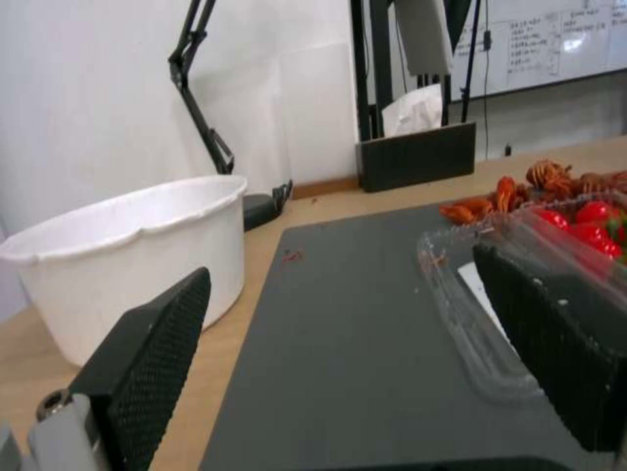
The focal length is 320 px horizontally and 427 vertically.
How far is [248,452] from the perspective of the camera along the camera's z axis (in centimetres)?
18.8

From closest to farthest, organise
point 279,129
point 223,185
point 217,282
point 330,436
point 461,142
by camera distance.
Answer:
point 330,436 < point 217,282 < point 223,185 < point 461,142 < point 279,129

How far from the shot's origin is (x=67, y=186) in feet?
2.615

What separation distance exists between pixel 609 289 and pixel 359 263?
218mm

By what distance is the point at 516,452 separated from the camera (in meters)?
0.160

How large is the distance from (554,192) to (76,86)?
94.6 cm

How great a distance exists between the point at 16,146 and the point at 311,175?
730 mm

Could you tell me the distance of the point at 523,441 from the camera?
0.163 m

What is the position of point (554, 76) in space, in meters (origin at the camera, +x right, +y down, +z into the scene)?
(1.786, -0.904, 2.336)

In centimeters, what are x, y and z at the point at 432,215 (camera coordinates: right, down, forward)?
(17.7, -2.6, 47.3)

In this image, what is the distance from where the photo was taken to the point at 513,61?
230.0 cm

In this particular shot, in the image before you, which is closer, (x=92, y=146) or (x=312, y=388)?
(x=312, y=388)

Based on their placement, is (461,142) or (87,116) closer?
(461,142)

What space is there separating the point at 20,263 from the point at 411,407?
295 mm

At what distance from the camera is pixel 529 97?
253.2 cm

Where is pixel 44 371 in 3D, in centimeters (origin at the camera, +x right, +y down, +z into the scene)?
(-25.4, 9.4, 29.9)

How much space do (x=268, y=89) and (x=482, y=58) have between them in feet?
7.171

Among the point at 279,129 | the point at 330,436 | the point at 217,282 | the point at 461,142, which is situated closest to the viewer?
the point at 330,436

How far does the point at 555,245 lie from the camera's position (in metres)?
0.271

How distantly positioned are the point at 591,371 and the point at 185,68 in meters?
0.696

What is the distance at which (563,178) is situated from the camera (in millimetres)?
394

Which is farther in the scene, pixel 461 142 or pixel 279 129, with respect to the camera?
pixel 279 129

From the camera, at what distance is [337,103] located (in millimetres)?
686
